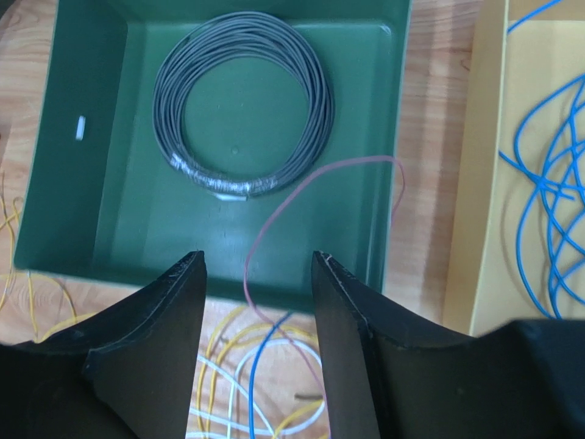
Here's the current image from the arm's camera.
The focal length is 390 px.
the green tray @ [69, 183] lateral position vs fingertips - 11.8cm left
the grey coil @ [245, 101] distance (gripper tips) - 14.8cm
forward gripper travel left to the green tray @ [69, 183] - 9.1cm
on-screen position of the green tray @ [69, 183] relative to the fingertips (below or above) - above
